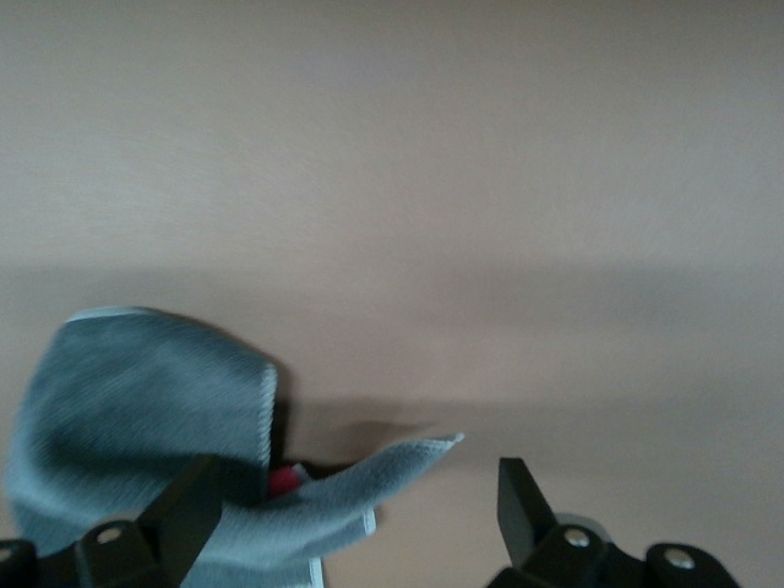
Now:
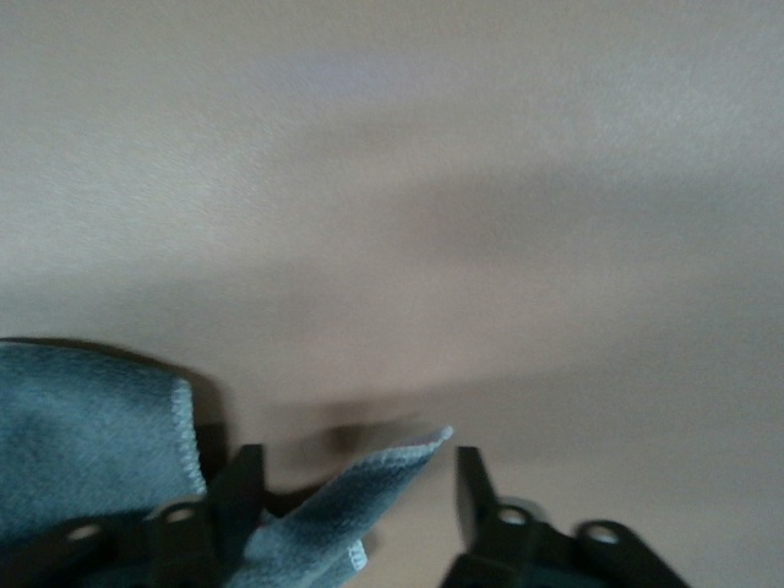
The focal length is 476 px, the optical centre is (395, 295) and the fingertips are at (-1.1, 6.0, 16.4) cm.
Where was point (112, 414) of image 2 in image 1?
[218, 379]
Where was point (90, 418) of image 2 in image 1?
[201, 379]
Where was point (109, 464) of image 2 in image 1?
[205, 415]
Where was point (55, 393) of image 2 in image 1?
[182, 356]
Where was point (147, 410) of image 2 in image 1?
[244, 381]
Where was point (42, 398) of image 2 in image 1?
[172, 358]
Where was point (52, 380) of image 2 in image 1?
[181, 346]
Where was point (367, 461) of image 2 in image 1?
[401, 446]
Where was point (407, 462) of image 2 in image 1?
[430, 451]
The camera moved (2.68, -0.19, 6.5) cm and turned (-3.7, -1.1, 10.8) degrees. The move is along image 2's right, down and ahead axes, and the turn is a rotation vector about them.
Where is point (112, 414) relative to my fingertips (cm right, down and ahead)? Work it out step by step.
Same point in image 1: (218, 379)
Lens distortion: small
With the camera's turn undone = (218, 379) rotated by (3.7, 1.1, -10.8) degrees = (246, 377)
Disparity in x = 246 − 112 = 134 px
Pixels from centre = 246 − 395 = -149 px
Depth = (focal length × move right − pixels from centre × move ahead) ÷ disparity = (476 × 2.68 − (-149) × 6.5) ÷ 134 = (1275.68 − (-968.5)) ÷ 134 = 2244.18 ÷ 134 = 16.7 cm
Right of the camera = (x − centre x) × depth ÷ focal length = (112 − 395) × 16.7 ÷ 476 = -9.9 cm
Down from the camera = (y − centre y) × depth ÷ focal length = (414 − 295) × 16.7 ÷ 476 = 4.2 cm
Offset = (right, down, depth) − fingertips = (-9.9, 4.2, 16.7) − (-1.1, 6.0, 16.4) = (-8.8, -1.8, 0.3) cm
Would closing now pinch that exact spot? no
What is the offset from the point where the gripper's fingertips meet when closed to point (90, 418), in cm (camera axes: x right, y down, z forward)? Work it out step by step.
Same point in image 1: (201, 379)
Lens distortion: small
With the camera's turn undone = (201, 379) rotated by (3.7, 1.1, -10.8) degrees = (230, 381)
Disparity in x = 230 − 90 = 140 px
Pixels from centre = 230 − 395 = -165 px
Depth = (focal length × move right − pixels from centre × move ahead) ÷ disparity = (476 × 2.68 − (-165) × 6.5) ÷ 140 = (1275.68 − (-1072.5)) ÷ 140 = 2348.18 ÷ 140 = 16.8 cm
Right of the camera = (x − centre x) × depth ÷ focal length = (90 − 395) × 16.8 ÷ 476 = -10.8 cm
Down from the camera = (y − centre y) × depth ÷ focal length = (418 − 295) × 16.8 ÷ 476 = 4.3 cm
Offset = (right, down, depth) − fingertips = (-10.8, 4.3, 16.8) − (-1.1, 6.0, 16.4) = (-9.7, -1.7, 0.4) cm
Would closing now pinch that exact spot? no
